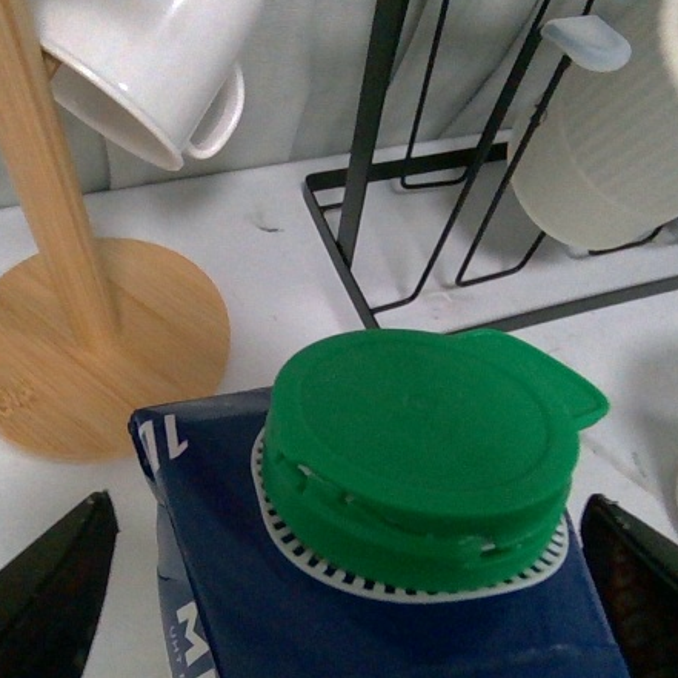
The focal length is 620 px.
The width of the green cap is 3.1 centimetres.
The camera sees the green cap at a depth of 6.0 centimetres.
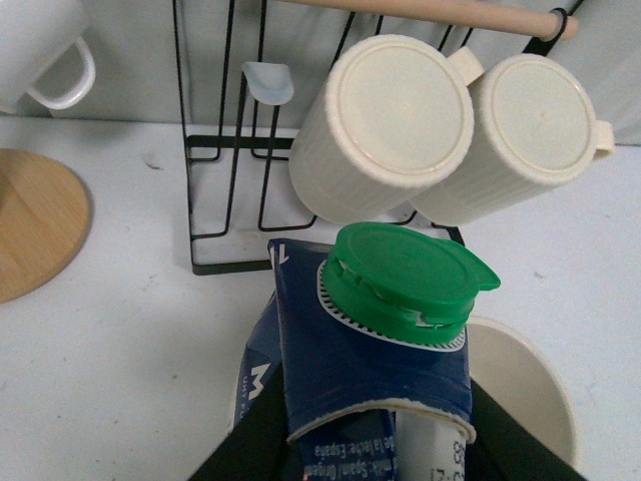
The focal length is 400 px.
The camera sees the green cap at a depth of 7.3 centimetres.
